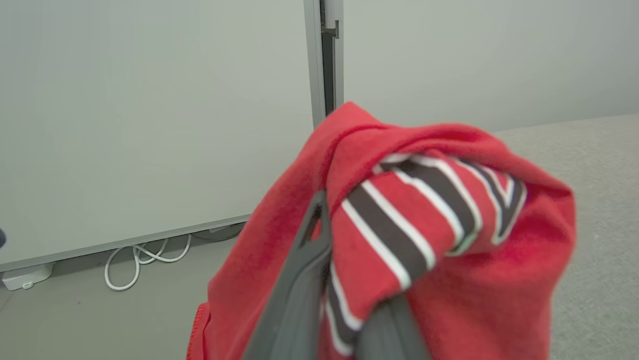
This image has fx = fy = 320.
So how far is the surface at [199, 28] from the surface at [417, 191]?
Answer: roughly 631 mm
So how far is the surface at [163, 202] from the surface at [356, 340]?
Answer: roughly 763 mm
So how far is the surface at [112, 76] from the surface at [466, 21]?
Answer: roughly 721 mm
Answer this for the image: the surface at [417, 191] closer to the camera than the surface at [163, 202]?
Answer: yes
